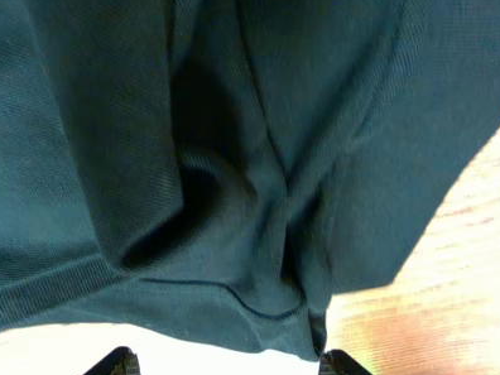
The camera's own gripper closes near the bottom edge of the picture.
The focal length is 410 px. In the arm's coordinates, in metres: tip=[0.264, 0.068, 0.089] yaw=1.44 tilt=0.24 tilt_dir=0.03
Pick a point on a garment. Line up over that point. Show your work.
Garment: pixel (164, 164)
Going straight down, the gripper lands at: (222, 245)
Gap right in the image: about -0.016 m
Gap up in the image: about 0.028 m
Image right, in the arm's axes = (cos(yaw), sin(yaw)) = (cos(1.44), sin(1.44)) = (0.130, 0.991)
Image up, in the arm's axes = (-sin(yaw), cos(yaw)) = (-0.991, 0.130)
Move = gap right * image right + gap up * image up = -0.016 * (0.130, 0.991) + 0.028 * (-0.991, 0.130) = (-0.030, -0.012) m
Target = tip + move = (0.264, 0.068) + (-0.030, -0.012) = (0.234, 0.056) m
Length of the move = sqrt((-0.030)^2 + (-0.012)^2) = 0.032 m
Lined up before the move (within 0.02 m)? 0.032 >= 0.02, so no
